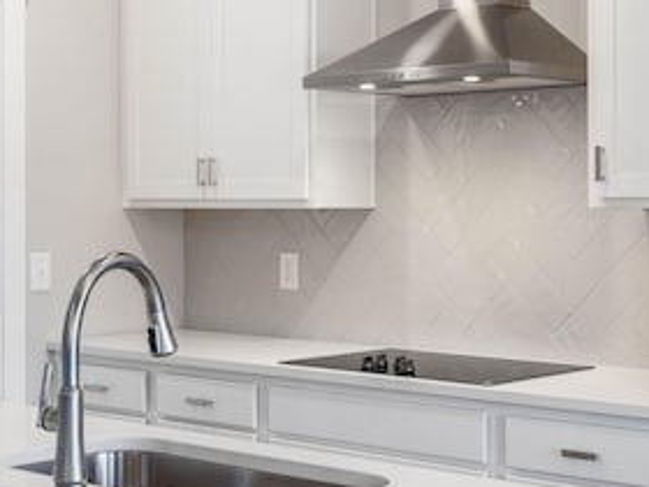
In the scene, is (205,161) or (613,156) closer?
(613,156)

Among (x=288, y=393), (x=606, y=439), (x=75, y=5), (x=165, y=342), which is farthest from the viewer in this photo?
(x=75, y=5)

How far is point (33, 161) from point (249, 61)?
810mm

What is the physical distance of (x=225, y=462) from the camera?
8.42ft

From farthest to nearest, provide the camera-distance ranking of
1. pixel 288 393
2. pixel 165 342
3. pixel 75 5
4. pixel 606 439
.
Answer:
1. pixel 75 5
2. pixel 288 393
3. pixel 606 439
4. pixel 165 342

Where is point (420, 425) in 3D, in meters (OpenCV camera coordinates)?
(0.25, 0.48, 3.71)

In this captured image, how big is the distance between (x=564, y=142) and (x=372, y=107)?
706 millimetres

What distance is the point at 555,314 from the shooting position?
4.14 metres

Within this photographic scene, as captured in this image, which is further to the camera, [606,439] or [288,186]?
[288,186]

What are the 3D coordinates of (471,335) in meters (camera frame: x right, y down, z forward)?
(0.45, 0.28, 4.34)

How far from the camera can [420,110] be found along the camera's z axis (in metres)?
4.45

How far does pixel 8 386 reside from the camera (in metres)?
4.61

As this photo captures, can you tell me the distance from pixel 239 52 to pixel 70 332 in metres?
2.39

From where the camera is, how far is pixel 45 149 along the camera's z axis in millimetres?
4711

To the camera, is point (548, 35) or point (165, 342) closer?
point (165, 342)

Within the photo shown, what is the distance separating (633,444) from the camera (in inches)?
131

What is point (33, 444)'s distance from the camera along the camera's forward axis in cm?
269

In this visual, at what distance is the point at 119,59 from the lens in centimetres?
494

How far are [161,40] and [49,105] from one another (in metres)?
0.44

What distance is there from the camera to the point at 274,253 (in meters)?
4.92

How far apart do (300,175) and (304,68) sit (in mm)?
330

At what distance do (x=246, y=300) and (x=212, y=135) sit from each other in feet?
2.27

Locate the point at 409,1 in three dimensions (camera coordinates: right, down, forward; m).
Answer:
(0.27, -0.76, 4.43)
